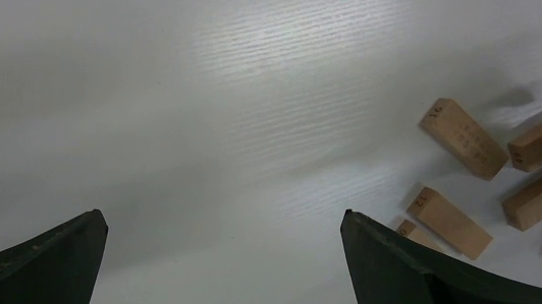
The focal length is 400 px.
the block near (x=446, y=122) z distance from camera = 0.290 meters
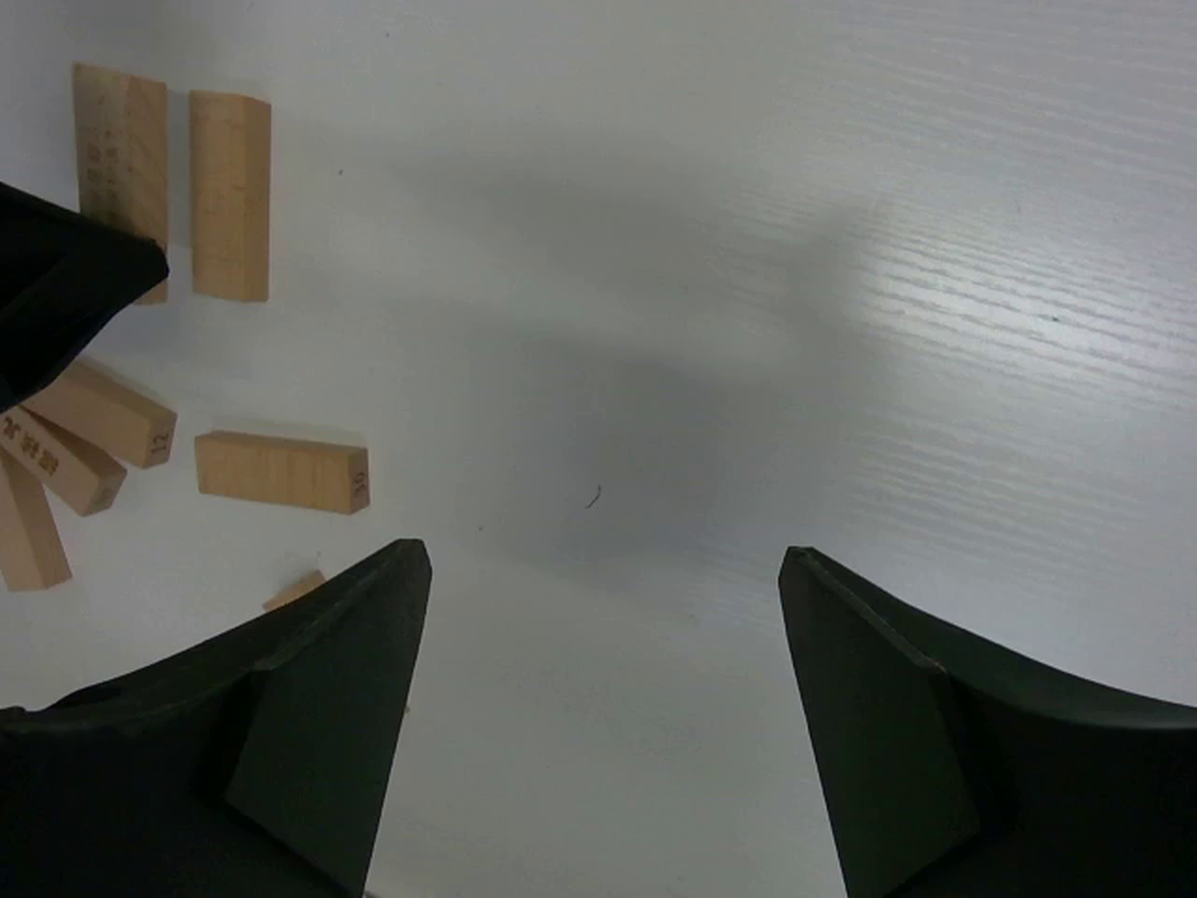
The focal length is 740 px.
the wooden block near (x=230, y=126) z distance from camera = 0.268 meters
